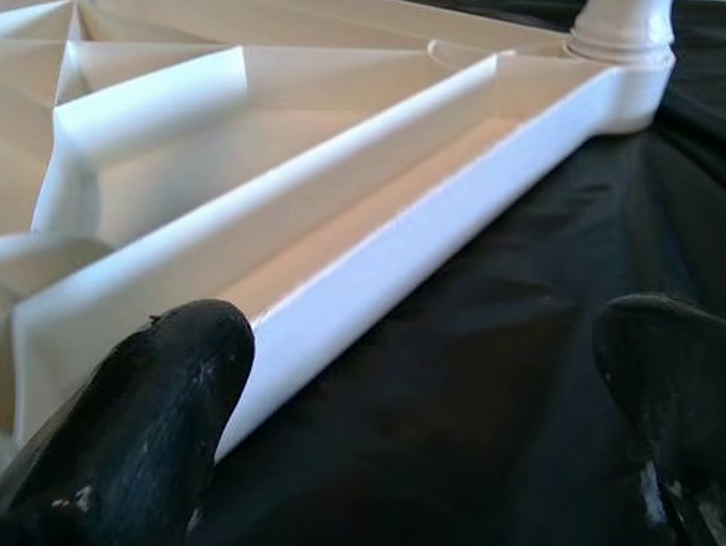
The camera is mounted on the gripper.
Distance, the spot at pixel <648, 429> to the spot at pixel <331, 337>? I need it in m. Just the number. 0.092
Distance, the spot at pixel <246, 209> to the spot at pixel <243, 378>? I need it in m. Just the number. 0.083
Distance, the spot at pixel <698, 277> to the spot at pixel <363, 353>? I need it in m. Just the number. 0.123
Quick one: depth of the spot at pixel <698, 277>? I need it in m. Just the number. 0.203
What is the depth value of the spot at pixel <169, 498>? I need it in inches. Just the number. 2.7
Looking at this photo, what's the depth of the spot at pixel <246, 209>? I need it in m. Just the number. 0.172
